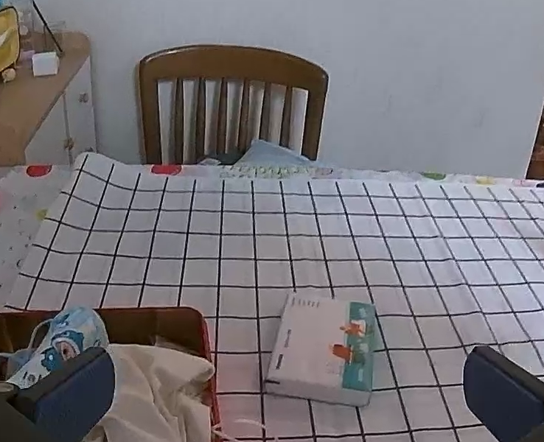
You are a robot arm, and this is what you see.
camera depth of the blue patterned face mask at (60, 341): 33.6 cm
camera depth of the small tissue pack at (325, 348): 45.2 cm
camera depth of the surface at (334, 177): 76.7 cm
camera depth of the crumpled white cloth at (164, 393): 32.5 cm
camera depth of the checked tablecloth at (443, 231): 66.1 cm
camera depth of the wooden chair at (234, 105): 133.4 cm
